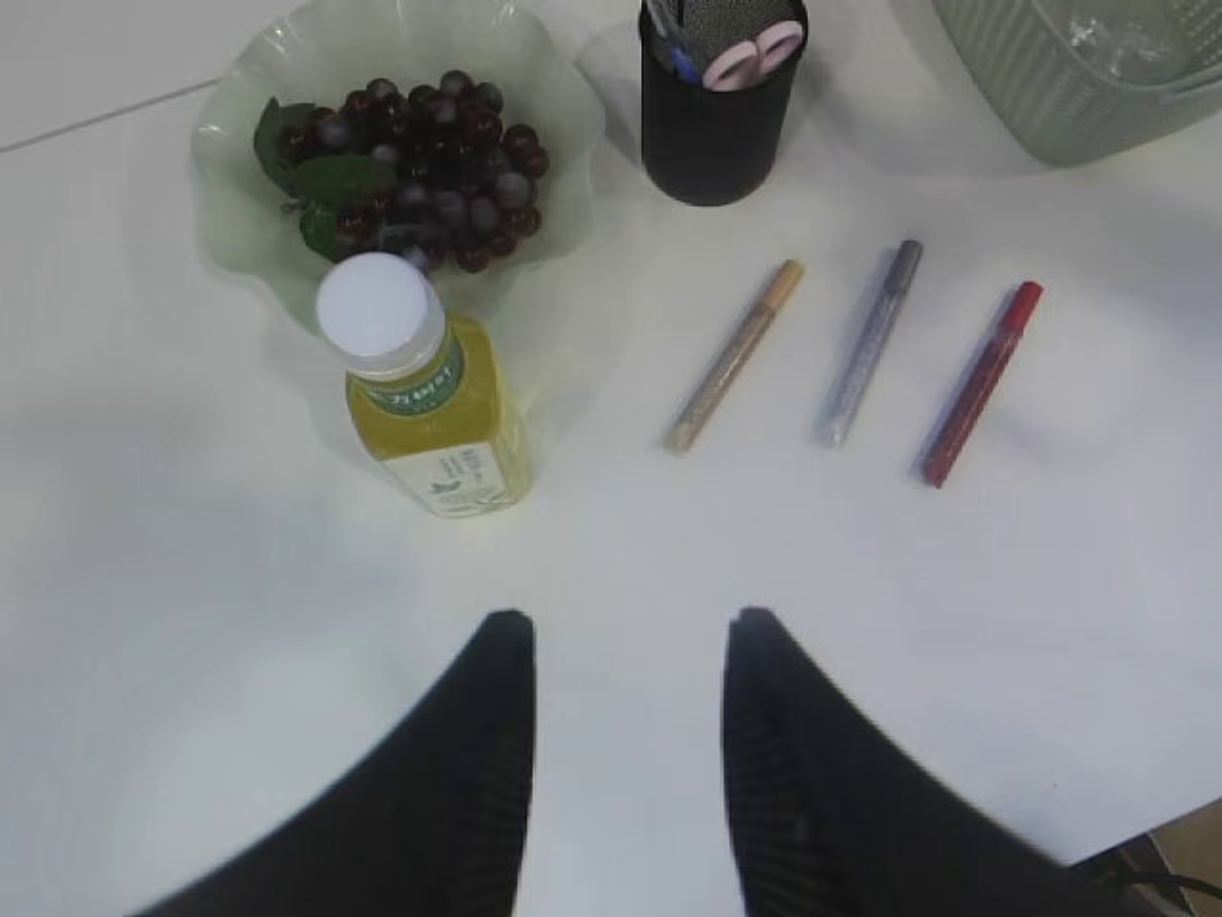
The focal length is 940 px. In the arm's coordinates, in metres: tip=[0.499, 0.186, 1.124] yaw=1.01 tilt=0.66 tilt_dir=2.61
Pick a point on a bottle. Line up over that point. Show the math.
Bottle: pixel (430, 392)
Going straight down, the gripper lands at: (632, 704)
Error right in the image ≈ -0.073 m
Error up in the image ≈ 0.107 m
Image right, in the arm's axes = (cos(yaw), sin(yaw)) = (cos(1.01), sin(1.01)) = (0.532, 0.847)
Image up, in the arm's axes = (-sin(yaw), cos(yaw)) = (-0.847, 0.532)
Move = error right · image right + error up · image up = -0.073 · (0.532, 0.847) + 0.107 · (-0.847, 0.532) = (-0.129, -0.005) m
Goal = tip + move = (0.499, 0.186) + (-0.129, -0.005) = (0.370, 0.181) m
Length of the move = √((-0.129)² + (-0.005)²) = 0.129 m
Already lined up (within 0.02 m)? 0.129 ≥ 0.02, so no
